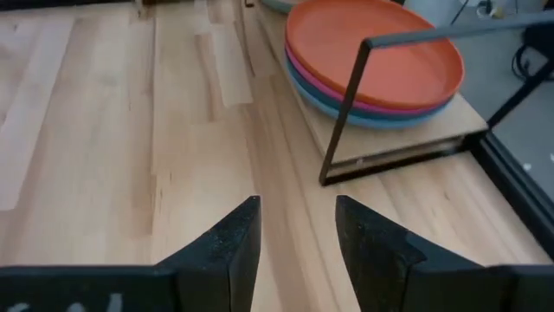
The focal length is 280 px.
**Quick one: lateral offset from the jaws to the light blue plate at <377, 124>? No need to be exact.**
Close to 9 cm right.

**Project the fingertip-to-orange plate at <412, 78> vector onto the approach axis: how long is it? No need to be exact.**
Roughly 23 cm ahead of the tips.

**Gripper needs to face the orange plate at <412, 78>. What's the shift across and up/down? No need to be exact.**
14 cm right and 3 cm up, roughly.

